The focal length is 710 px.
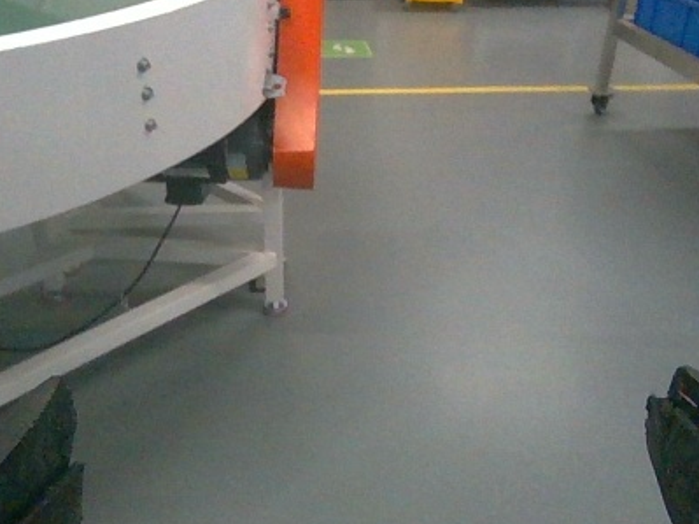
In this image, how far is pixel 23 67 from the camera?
2.734ft

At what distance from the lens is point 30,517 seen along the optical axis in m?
0.086

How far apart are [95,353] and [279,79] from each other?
65.1 centimetres

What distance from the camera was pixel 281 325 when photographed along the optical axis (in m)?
1.733

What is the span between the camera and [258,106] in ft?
4.202

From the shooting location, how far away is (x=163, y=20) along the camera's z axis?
97.0 centimetres

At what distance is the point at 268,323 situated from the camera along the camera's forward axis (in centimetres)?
173.8

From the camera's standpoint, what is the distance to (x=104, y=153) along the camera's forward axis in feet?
3.159

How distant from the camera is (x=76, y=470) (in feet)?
0.487

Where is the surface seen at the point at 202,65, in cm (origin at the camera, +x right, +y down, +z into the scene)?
(-22.5, -30.2, 106.4)

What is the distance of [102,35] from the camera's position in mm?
897

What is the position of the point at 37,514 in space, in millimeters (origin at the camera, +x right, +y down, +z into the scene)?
(-39, 31, 87)

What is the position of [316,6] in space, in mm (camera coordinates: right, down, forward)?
(-63, -488, 1327)
